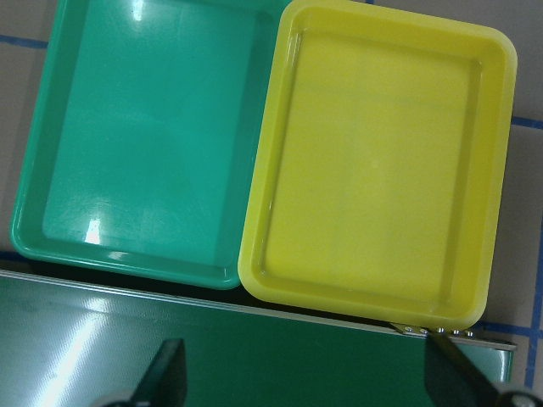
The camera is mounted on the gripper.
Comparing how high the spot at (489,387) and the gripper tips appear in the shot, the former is lower.
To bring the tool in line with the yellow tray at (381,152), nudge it right.
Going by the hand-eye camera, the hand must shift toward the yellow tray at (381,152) up.
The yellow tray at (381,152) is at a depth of 44 cm.
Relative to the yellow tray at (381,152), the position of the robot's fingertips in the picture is lower.
